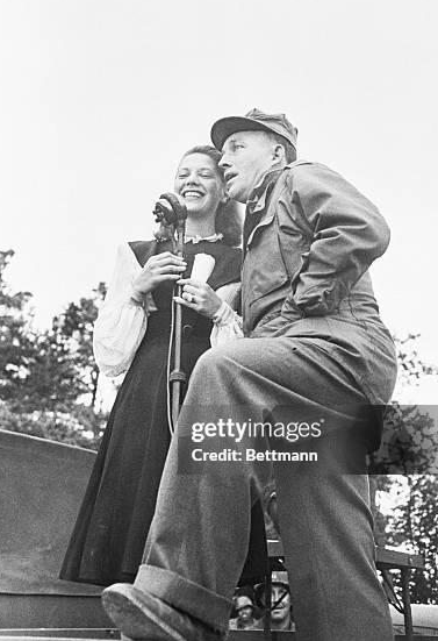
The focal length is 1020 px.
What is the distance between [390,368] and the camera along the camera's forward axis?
3377mm

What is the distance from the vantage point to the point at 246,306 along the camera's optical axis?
145 inches

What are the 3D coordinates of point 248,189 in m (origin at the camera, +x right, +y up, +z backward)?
(0.11, 0.49, -3.83)

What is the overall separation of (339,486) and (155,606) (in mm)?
776

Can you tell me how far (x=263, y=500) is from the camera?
10.4 feet

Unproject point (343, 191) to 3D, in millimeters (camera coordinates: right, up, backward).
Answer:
(438, 454, -3589)

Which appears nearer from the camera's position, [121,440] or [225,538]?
[225,538]

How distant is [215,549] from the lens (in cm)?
294

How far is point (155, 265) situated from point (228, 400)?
0.88 metres

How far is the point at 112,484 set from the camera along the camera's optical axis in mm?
3800

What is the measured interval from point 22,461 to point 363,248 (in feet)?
5.38

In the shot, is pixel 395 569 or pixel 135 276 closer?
pixel 395 569

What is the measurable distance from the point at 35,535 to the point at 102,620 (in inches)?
19.8

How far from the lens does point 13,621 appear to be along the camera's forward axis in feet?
12.5

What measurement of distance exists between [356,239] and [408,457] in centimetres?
75

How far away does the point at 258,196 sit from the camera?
3.80 metres

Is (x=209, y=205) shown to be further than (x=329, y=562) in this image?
Yes

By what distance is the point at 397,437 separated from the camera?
131 inches

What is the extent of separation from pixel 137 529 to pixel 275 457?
2.15 ft

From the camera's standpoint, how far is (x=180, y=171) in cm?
396

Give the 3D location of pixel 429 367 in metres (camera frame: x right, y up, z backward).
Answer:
(0.71, -0.16, -3.43)
